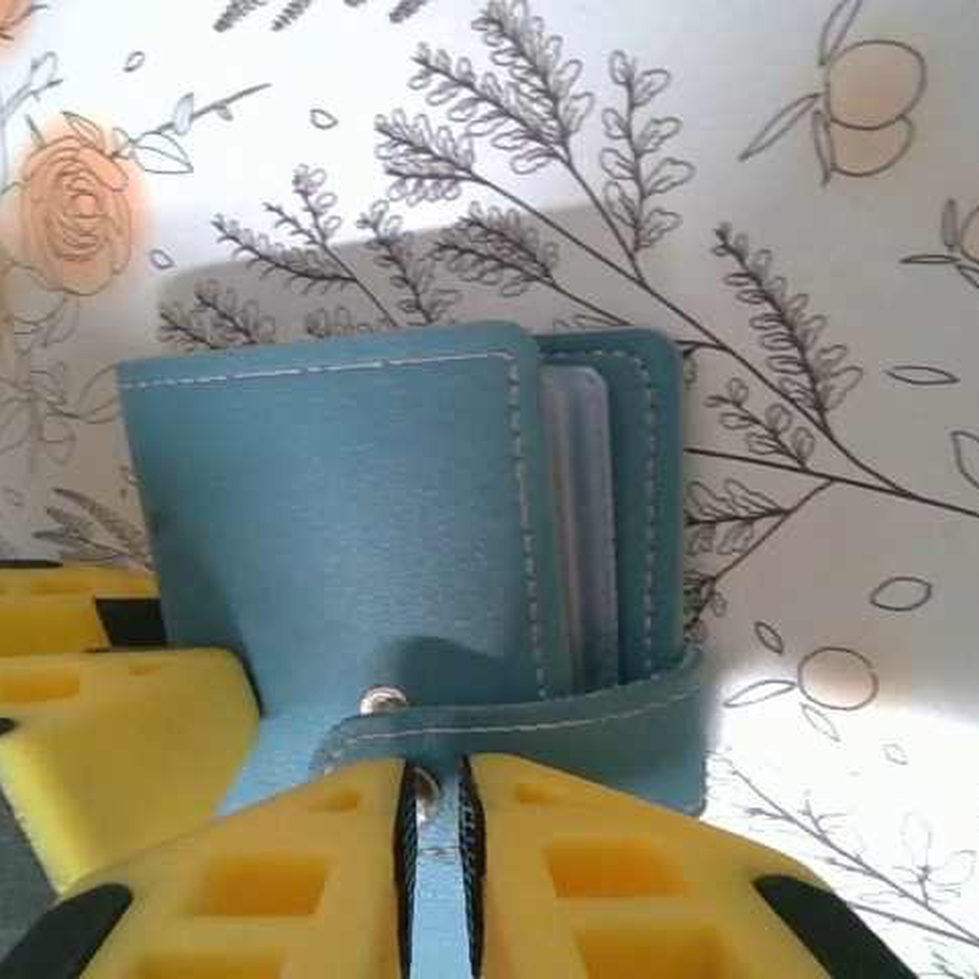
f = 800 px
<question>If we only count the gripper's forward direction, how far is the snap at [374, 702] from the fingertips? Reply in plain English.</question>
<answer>Still 1.9 centimeters.</answer>
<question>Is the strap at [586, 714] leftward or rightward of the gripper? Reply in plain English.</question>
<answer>Right, no doubt.</answer>
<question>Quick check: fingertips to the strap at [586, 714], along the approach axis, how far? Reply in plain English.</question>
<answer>Something like 0.6 centimeters.</answer>
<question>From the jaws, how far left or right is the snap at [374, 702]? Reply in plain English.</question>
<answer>Just about 0.9 centimeters to the left.</answer>
